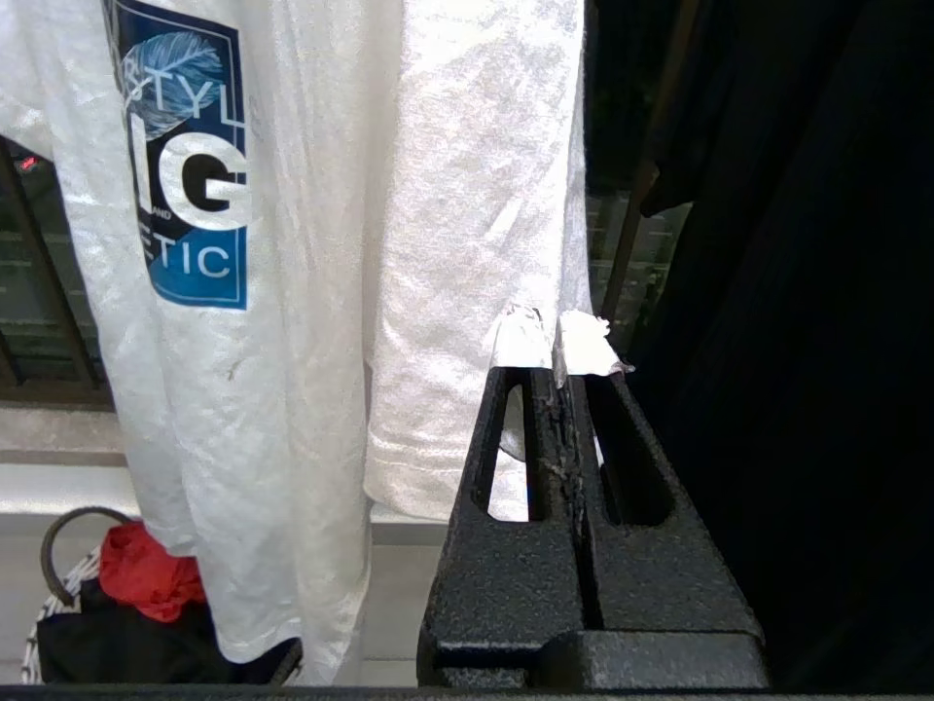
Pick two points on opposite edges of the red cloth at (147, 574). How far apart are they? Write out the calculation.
Actual span ~ 13.4 cm
Edge pixels: (103, 544), (187, 601)
Apparent span = sqrt((187 - 103)**2 + (601 - 544)**2) = 102 px
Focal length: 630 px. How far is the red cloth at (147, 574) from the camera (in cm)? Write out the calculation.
Depth = focal length * actual span / apparent span = 630 * 13.4 / 102 = 82.8 cm
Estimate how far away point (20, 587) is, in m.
1.132
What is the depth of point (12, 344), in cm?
110.5
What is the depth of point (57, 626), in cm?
75.8
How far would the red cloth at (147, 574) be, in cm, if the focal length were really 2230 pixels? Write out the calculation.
Depth = focal length * actual span / apparent span = 2230 * 13.4 / 102 = 293.0 cm
